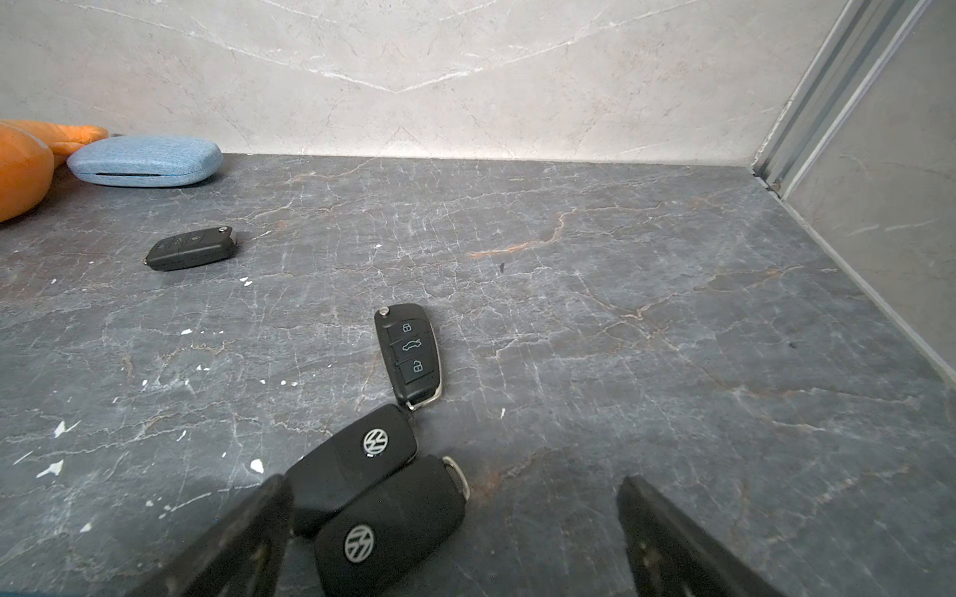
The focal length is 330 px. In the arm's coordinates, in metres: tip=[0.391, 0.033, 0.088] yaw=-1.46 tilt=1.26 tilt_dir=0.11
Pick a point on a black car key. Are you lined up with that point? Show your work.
Black car key: at (400, 521)
Spot straight below the gripper: (464, 554)
Gap right in the image ≈ -0.028 m
Gap up in the image ≈ 0.009 m
Image right, in the arm's axes = (cos(yaw), sin(yaw)) = (cos(-1.46), sin(-1.46)) = (0.111, -0.994)
Image up, in the arm's axes = (-sin(yaw), cos(yaw)) = (0.994, 0.111)
Move = gap right * image right + gap up * image up = -0.028 * (0.111, -0.994) + 0.009 * (0.994, 0.111) = (0.006, 0.029) m
Goal = tip + move = (0.391, 0.033) + (0.006, 0.029) = (0.397, 0.062) m
Distance to move = sqrt(0.006^2 + 0.029^2) = 0.030 m
Lined up (within 0.02 m)? 0.030 >= 0.02, so no
